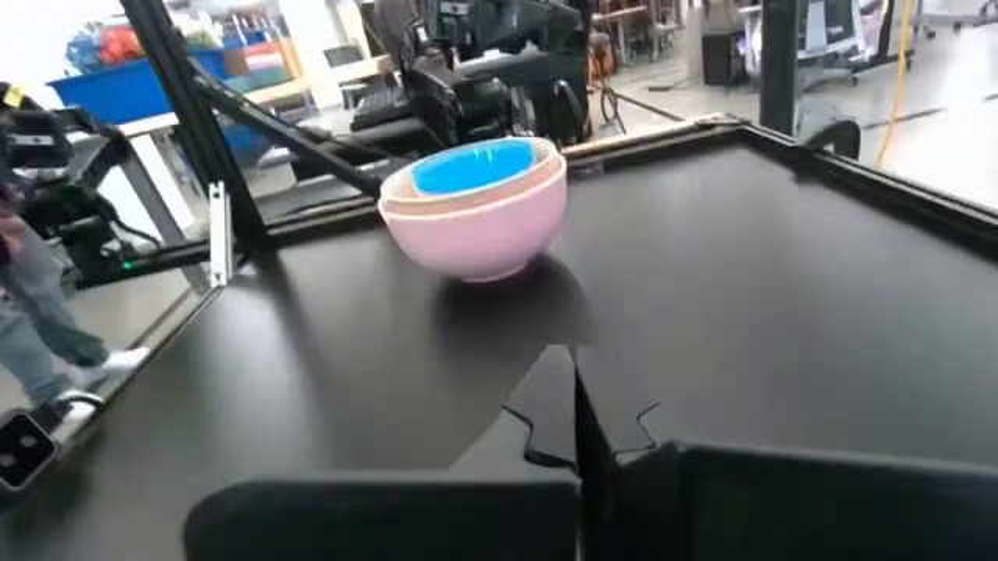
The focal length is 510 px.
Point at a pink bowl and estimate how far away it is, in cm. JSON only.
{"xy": [474, 226], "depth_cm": 41.8}
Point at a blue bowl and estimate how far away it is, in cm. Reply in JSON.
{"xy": [467, 165], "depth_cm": 54.1}
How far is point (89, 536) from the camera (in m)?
0.30
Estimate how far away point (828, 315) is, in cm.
34.5
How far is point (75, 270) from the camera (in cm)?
65.9
